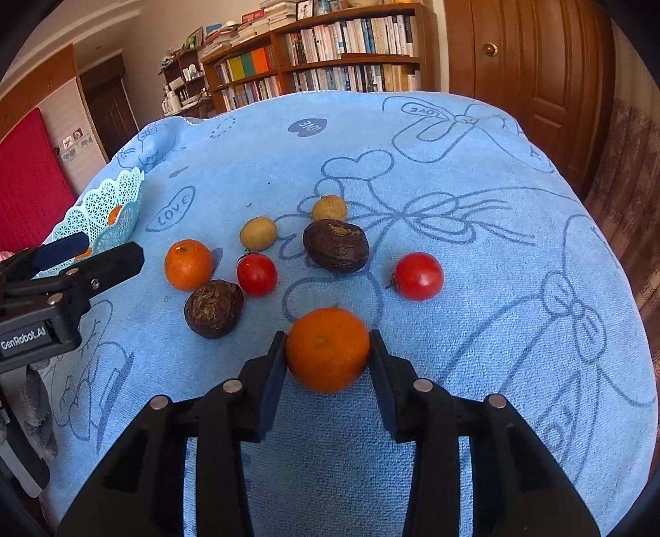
From where this photo was taken, how far away is point (290, 354)?
[A] 3.5 cm
[B] 10.4 cm
[C] 2.0 cm
[D] 6.0 cm
[B]
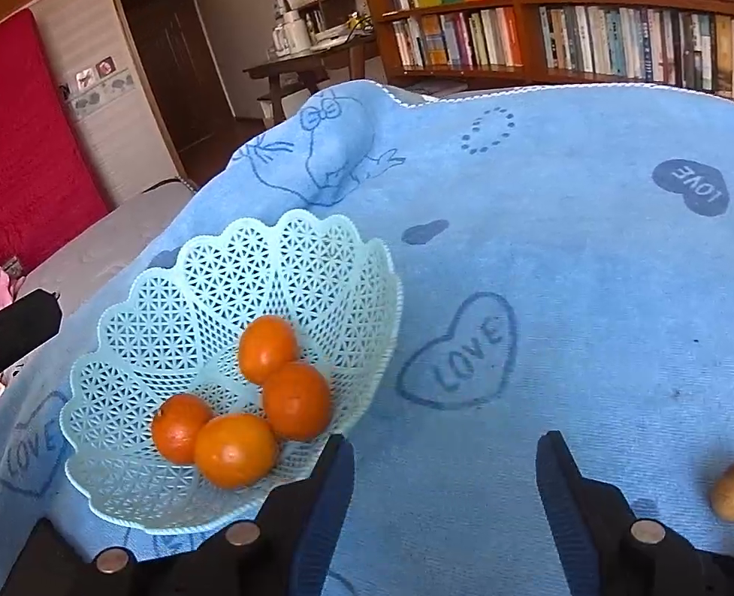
From where this photo was taken, how far away is point (344, 18)?
[A] 107.6 cm
[B] 218.6 cm
[C] 52.9 cm
[B]
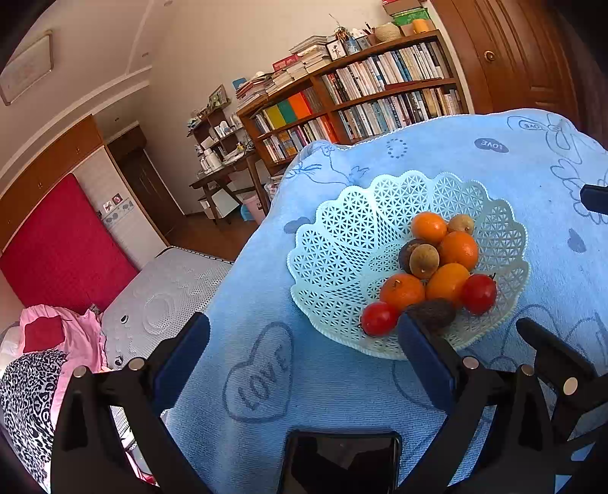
From where this photo was taken, how far away is point (243, 346)?
[A] 9.7 cm
[B] 26.5 cm
[C] 43.7 cm
[D] 16.1 cm
[D]
